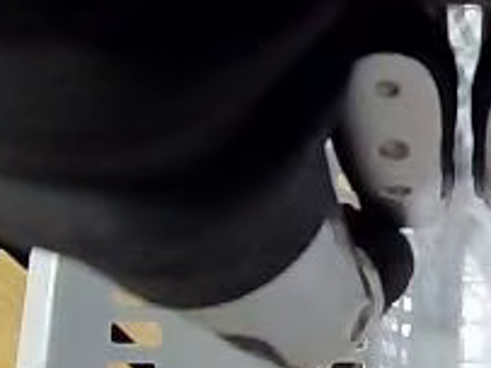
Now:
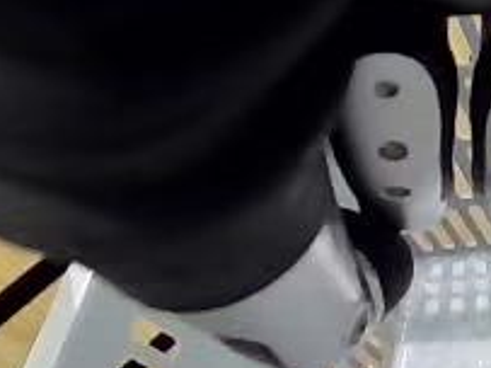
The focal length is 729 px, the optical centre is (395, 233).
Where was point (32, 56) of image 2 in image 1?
on the gripper
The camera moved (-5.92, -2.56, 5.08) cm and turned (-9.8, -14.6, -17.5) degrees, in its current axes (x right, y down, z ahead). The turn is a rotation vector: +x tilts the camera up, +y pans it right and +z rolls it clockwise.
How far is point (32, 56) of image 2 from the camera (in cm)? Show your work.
In image 1: it moves with the camera, so can't triangulate
Depth: about 5.2 cm
